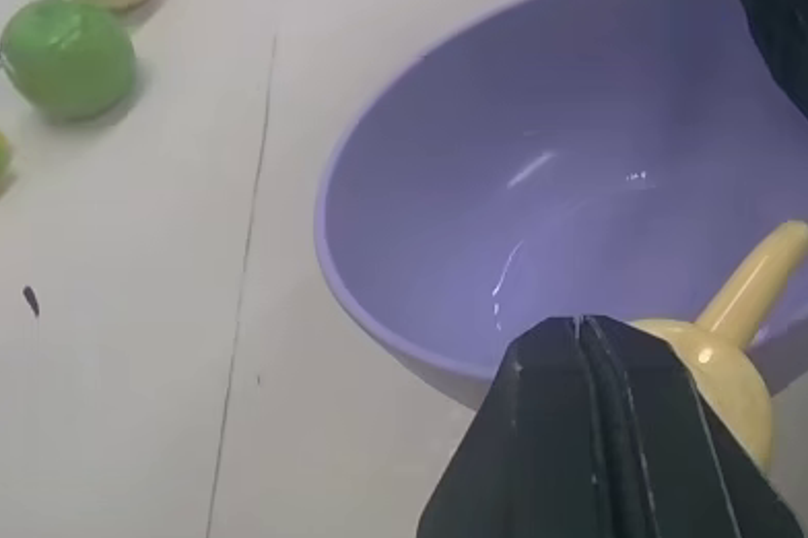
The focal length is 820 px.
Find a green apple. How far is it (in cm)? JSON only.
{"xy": [66, 52], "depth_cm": 45.5}
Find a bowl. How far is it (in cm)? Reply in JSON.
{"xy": [590, 153], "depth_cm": 24.5}
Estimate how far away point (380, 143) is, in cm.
22.0
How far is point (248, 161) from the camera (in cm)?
43.8
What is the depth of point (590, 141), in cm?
24.5
